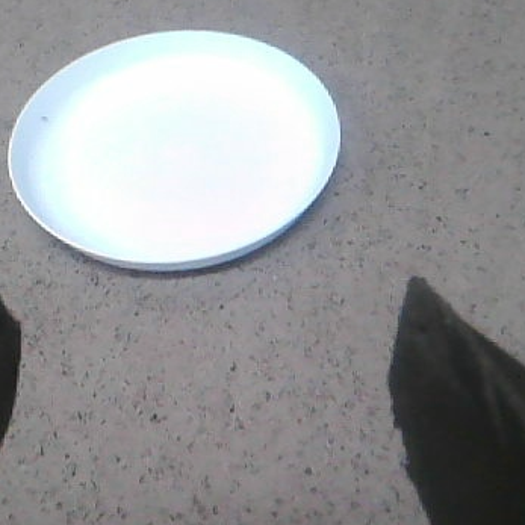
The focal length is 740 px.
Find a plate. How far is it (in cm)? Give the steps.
Position in the image: (173, 149)
Opposite edges: (9, 150), (338, 150)
Span in the image = 338 − 9 = 329 px
Real span ≈ 18.2 cm
Depth = focal length × real span ÷ span in the image = 740 × 18.2 ÷ 329 = 40.9 cm
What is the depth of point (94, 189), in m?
0.414
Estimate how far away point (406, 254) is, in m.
0.369
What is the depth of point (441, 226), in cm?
37.9
